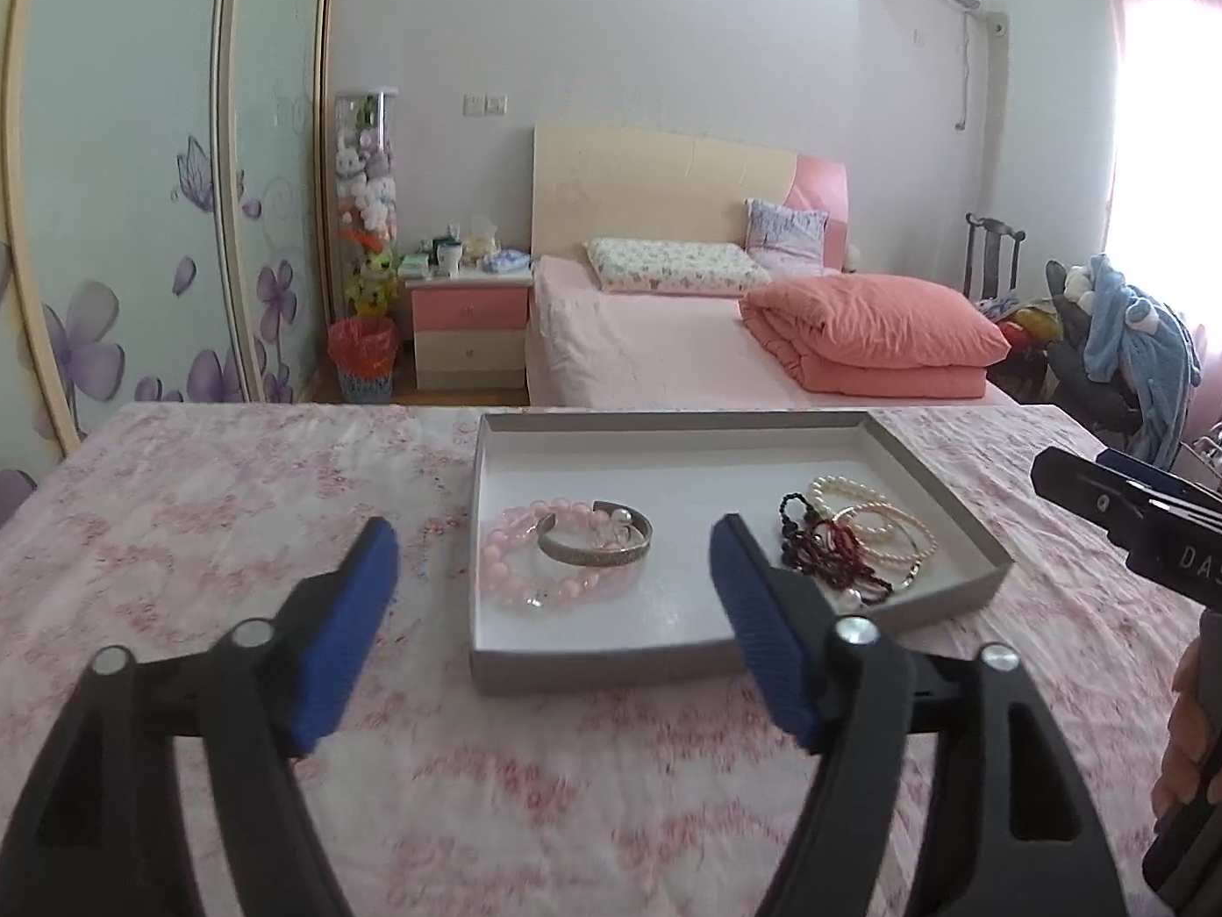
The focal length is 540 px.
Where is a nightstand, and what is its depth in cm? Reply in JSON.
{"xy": [468, 323], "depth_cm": 198.1}
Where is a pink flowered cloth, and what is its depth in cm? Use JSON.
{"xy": [633, 822], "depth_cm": 15.9}
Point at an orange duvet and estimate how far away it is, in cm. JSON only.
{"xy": [857, 335], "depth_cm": 114.1}
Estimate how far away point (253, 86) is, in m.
1.238
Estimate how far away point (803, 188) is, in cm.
215.5
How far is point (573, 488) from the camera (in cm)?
36.1
